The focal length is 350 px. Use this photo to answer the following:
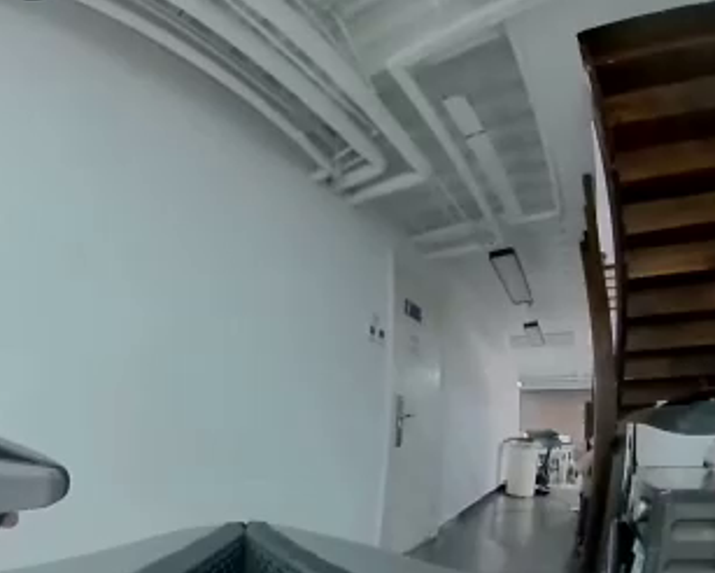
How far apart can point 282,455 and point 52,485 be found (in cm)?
133.8

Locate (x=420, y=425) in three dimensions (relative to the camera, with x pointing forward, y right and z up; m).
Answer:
(2.570, 0.506, -1.009)

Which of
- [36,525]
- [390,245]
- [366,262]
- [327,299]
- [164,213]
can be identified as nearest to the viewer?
[36,525]

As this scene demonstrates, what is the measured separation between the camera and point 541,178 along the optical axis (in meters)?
2.501

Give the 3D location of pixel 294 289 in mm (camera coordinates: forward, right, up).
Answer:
(1610, -283, -13)

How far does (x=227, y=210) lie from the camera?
1.366 meters

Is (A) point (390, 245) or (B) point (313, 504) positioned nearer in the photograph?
(B) point (313, 504)

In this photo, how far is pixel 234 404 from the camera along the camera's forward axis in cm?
118.2

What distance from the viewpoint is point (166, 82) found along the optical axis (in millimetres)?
1246

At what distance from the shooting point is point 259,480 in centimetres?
120.5

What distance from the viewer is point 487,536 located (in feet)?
8.984

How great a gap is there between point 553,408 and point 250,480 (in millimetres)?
5851

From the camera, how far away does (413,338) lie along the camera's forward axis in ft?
8.702

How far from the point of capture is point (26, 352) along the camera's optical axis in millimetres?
632

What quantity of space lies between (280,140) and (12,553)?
6.650 feet

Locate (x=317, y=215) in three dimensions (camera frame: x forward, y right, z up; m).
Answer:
(1.905, -0.201, 0.382)

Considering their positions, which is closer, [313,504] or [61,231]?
[61,231]

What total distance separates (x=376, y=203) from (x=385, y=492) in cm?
191.1

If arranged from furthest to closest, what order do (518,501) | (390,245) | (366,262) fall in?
(518,501) → (390,245) → (366,262)

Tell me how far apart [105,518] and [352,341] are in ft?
4.855

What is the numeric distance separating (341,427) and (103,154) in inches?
63.04

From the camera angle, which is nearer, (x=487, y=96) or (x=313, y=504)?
(x=313, y=504)

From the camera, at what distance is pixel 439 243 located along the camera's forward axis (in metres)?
3.064
